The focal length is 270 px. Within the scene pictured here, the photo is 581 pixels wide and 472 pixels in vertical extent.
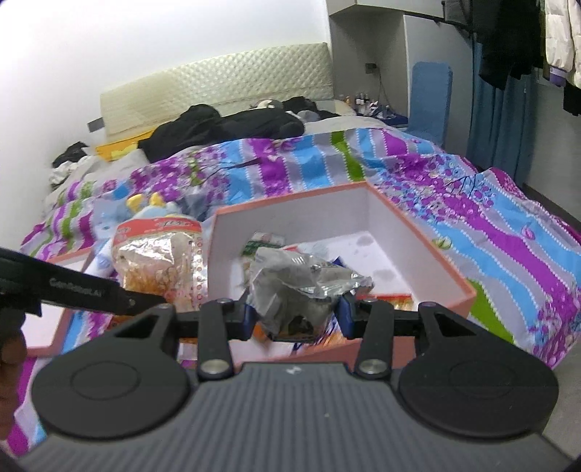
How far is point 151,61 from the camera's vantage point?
5.126 feet

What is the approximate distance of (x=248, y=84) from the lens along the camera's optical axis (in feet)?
5.809

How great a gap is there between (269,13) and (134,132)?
4.522 ft

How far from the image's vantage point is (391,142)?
32.89 inches

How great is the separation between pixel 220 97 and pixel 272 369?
205.1 cm

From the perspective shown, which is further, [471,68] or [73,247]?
[471,68]

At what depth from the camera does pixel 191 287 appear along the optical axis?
210 mm

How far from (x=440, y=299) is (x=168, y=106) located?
2.039m

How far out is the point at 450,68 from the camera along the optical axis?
48.24 inches

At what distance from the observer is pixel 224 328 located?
76 millimetres

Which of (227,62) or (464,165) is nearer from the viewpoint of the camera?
(464,165)

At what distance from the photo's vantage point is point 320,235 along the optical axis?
1.851 feet

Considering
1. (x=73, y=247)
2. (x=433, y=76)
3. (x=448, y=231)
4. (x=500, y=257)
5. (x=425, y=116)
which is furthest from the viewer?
(x=425, y=116)

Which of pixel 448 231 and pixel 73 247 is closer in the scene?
pixel 448 231

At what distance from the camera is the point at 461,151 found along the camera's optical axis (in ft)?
6.589

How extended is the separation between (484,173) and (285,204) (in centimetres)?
59.0

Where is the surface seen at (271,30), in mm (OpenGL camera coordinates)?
(-183, 1476, -1662)

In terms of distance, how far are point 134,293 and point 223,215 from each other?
1.174 ft

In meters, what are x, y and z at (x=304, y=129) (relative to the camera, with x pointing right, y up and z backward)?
(0.039, 0.383, -1.037)

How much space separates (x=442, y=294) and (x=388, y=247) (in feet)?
0.580

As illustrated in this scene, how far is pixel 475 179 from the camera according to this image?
0.637m

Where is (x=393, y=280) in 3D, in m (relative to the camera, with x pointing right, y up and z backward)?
(0.169, -0.096, -0.439)

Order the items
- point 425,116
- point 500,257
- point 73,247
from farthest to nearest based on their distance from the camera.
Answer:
1. point 425,116
2. point 73,247
3. point 500,257
